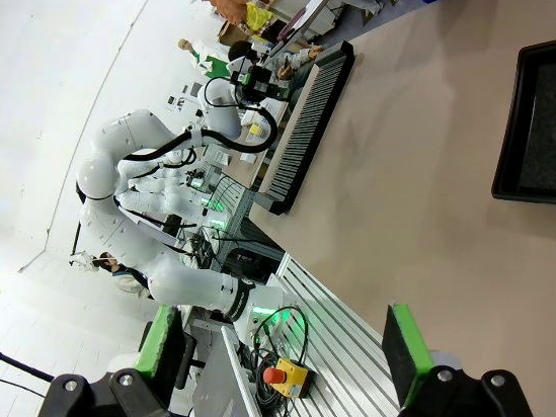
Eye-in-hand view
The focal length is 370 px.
What distance separates the tray at x=553, y=123 from the camera?
0.291 m
Say the depth of the point at x=134, y=84.
4.619 m
Estimate the true distance between the point at x=74, y=51 and the tray at x=553, y=123.
5.484 m
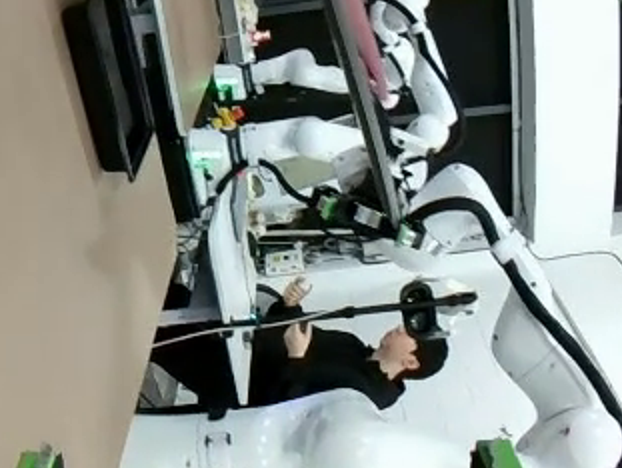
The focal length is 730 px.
What distance separates the point at x=495, y=31 from the camera?
4.659 m
Say the depth of the point at x=93, y=385.
0.570 m
Estimate the true distance between the point at x=537, y=289 and the point at x=93, y=385.
0.666 m
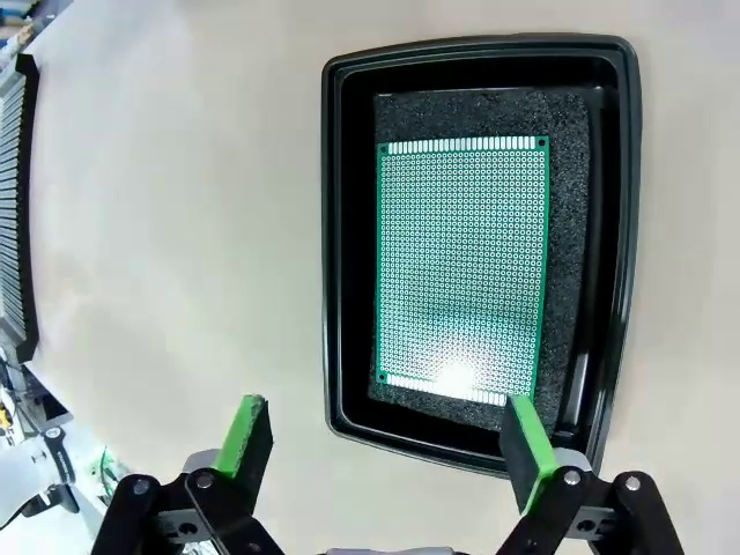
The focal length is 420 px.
What distance separates the point at x=581, y=213 from the camera?
0.158 m
Say the depth of the PCB at x=463, y=265.
0.185 m
Estimate the true distance between the point at x=581, y=213 and the PCB at x=463, y=265.
0.058 m
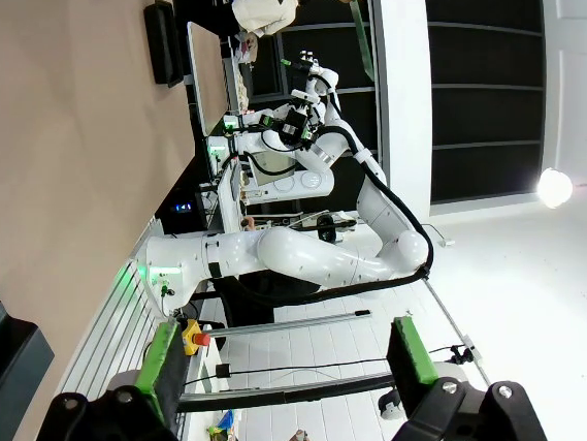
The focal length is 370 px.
What distance separates the point at x=268, y=118 from the camera?
0.899 m
Say the depth of the point at x=458, y=40.
4.325 m
Estimate the true distance between the point at x=377, y=40 and the point at x=268, y=118.
4.076 m
